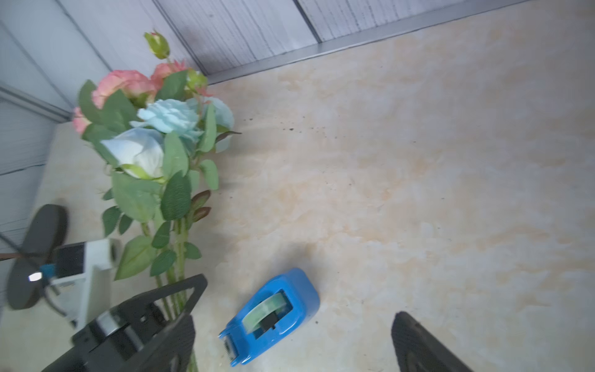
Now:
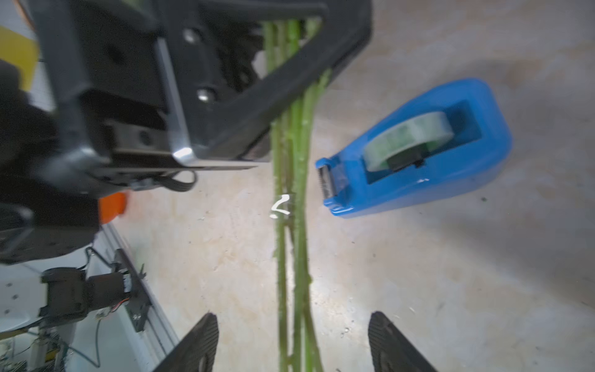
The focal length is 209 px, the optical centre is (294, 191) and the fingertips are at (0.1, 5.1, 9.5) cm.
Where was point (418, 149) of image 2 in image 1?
[273, 314]
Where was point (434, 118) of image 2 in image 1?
[272, 299]
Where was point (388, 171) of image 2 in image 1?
[262, 329]
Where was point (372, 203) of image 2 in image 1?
[261, 352]
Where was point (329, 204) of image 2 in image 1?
[233, 363]
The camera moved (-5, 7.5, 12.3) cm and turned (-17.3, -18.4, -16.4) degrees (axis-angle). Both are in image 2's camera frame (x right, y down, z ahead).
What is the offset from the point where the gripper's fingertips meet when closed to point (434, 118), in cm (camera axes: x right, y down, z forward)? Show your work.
In image 1: (272, 299)
Lens distortion: small
Without the rotation = (272, 299) rotated by (17.3, 18.4, 16.4) degrees = (320, 228)
Parallax in x = 320 - 434 = -114 px
Pixels from centre = 320 - 294 = 26 px
Depth = (focal length * move right - pixels from centre * move ahead) / parallax = (209 * (-5) - 26 * 12.3) / (-114) = (-1045 - 319.8) / (-114) = -1364.8 / (-114) = 12.0 cm
Right of the camera ~ 8.1 cm
Down from the camera ~ -3.9 cm
From the fingertips = (right, down, depth) - fingertips = (8.1, -3.9, 12.0) - (0.1, 5.1, 9.5) = (8.0, -9.0, 2.5) cm
Between the fingers? no
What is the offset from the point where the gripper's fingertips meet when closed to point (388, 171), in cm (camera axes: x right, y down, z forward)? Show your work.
In image 1: (262, 329)
Lens distortion: small
Without the rotation = (262, 329) rotated by (17.3, 18.4, 16.4) degrees = (305, 247)
Parallax in x = 305 - 388 = -83 px
Pixels from centre = 305 - 294 = 11 px
Depth = (focal length * move right - pixels from centre * move ahead) / parallax = (209 * (-5) - 11 * 12.3) / (-83) = (-1045 - 135.3) / (-83) = -1180.3 / (-83) = 14.2 cm
Right of the camera = (x - centre x) * depth / focal length = (388 - 294) * 14.2 / 209 = 6.4 cm
Down from the camera = (y - centre y) * depth / focal length = (171 - 191) * 14.2 / 209 = -1.4 cm
From the fingertips = (right, down, depth) - fingertips = (6.4, -1.4, 14.2) - (0.1, 5.1, 9.5) = (6.3, -6.5, 4.7) cm
Between the fingers? no
